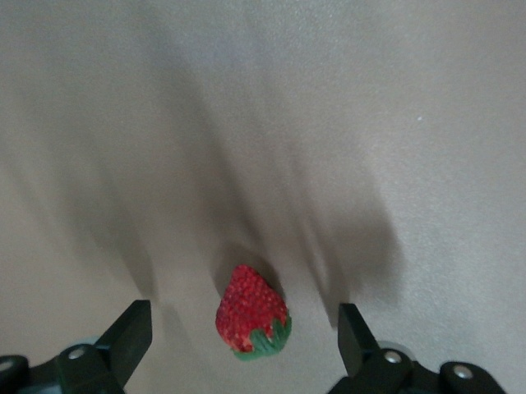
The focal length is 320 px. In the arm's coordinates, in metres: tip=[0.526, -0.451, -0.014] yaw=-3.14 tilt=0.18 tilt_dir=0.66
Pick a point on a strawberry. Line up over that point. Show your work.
Strawberry: pixel (252, 319)
Where the gripper would land: (245, 320)
Offset right in the image ≈ 0.009 m
Offset up in the image ≈ 0.017 m
Image right, in the arm's axes = (cos(yaw), sin(yaw)) = (cos(-3.14), sin(-3.14)) = (-1.000, -0.002)
Image up, in the arm's axes = (-sin(yaw), cos(yaw)) = (0.002, -1.000)
Move = offset right * image right + offset up * image up = 0.009 * (-1.000, -0.002) + 0.017 * (0.002, -1.000) = (-0.009, -0.017) m
Goal = tip + move = (0.526, -0.451) + (-0.009, -0.017) = (0.517, -0.468) m
Distance to move = sqrt((-0.009)^2 + (-0.017)^2) = 0.019 m
Already lined up (within 0.02 m)? 0.019 < 0.02, so yes
